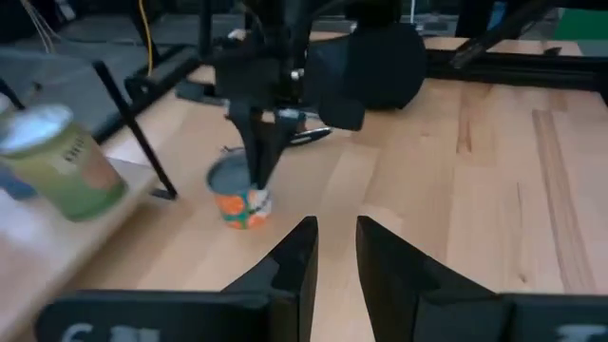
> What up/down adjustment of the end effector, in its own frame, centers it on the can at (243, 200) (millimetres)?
Move 78 millimetres down.
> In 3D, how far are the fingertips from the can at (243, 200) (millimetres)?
The can at (243, 200) is 219 millimetres away.
